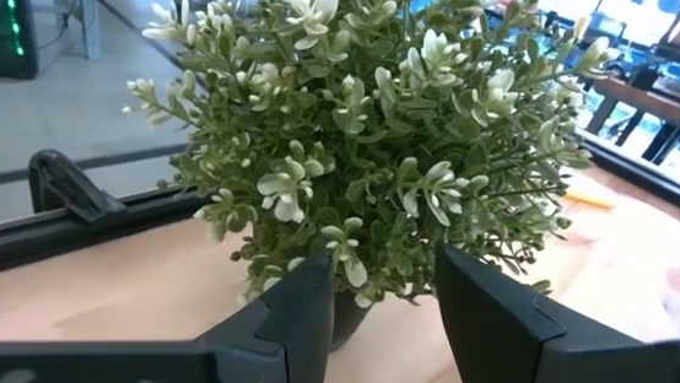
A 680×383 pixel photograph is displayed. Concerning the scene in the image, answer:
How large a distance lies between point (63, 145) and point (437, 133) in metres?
1.92

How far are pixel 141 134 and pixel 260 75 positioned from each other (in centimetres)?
195.7

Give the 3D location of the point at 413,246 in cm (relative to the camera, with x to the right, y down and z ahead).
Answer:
(2.4, 1.8, 13.1)

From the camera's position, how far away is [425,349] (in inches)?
10.24

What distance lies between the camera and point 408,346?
0.845 ft

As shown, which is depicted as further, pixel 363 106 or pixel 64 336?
pixel 64 336

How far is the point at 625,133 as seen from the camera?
7.832 ft

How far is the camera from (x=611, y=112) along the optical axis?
1.73 metres

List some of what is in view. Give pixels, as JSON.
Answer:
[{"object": "potted plant", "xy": [367, 129]}]

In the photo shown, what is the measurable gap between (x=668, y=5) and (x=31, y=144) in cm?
417.2

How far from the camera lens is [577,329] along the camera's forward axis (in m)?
0.06

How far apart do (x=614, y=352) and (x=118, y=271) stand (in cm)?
28.1

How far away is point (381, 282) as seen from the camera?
131mm

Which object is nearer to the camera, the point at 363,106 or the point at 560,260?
the point at 363,106

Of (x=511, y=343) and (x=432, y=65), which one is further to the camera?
(x=432, y=65)

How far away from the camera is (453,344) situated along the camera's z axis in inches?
3.60

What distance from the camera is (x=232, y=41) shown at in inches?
6.29

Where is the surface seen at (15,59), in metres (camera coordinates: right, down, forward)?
(-1.613, -0.656, 1.987)
